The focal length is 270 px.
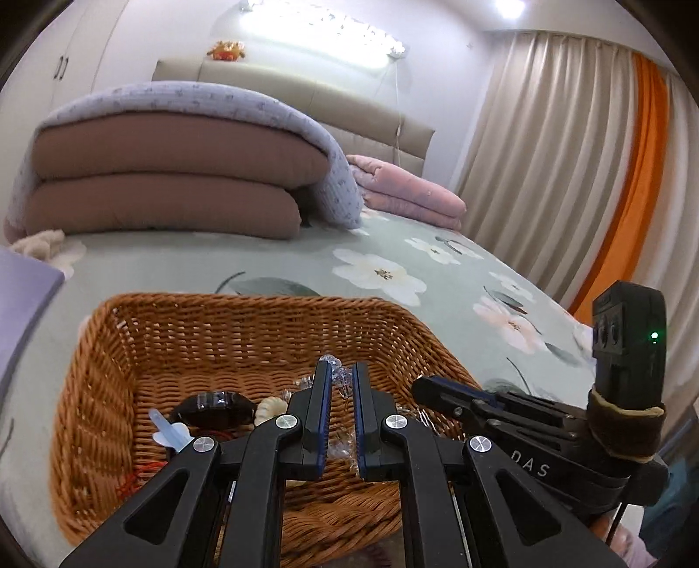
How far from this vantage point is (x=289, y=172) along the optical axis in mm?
480

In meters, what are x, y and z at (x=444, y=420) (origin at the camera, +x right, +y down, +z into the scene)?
(0.084, 0.102, 0.200)

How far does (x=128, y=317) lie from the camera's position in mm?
158

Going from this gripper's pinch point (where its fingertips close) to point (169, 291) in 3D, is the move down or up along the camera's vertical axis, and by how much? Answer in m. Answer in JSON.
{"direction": "up", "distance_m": 0.045}

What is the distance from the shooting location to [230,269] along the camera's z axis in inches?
14.47

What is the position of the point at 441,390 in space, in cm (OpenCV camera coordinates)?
(6.0, 5.6, 15.3)

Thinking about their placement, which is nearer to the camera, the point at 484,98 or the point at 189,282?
the point at 189,282

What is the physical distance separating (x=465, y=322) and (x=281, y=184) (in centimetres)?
43.7

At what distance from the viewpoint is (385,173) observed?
3.576 feet

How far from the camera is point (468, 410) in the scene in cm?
12.6

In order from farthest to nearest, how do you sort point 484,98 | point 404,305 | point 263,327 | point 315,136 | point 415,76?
point 484,98
point 415,76
point 315,136
point 404,305
point 263,327

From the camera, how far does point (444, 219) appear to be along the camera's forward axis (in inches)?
51.98

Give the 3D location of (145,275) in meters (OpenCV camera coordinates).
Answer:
(-0.264, -0.032, 0.287)

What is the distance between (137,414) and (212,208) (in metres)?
0.382

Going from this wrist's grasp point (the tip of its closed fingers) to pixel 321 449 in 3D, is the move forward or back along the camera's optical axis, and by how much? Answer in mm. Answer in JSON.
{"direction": "back", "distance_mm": 56}

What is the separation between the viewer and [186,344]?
0.188 meters

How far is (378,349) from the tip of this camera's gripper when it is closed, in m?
0.148

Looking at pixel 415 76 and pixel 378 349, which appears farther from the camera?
pixel 415 76

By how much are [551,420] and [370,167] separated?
1.239 meters

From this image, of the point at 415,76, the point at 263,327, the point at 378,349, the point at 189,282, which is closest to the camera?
the point at 263,327

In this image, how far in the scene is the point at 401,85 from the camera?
1.474 m

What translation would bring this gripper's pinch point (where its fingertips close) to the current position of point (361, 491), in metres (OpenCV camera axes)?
(0.012, 0.096, 0.019)

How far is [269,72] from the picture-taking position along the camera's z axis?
41.76 inches

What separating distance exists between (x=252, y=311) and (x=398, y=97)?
6.618ft

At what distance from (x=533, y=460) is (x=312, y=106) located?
5.521 ft

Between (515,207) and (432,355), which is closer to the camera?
(432,355)

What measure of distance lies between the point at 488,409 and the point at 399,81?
2.129m
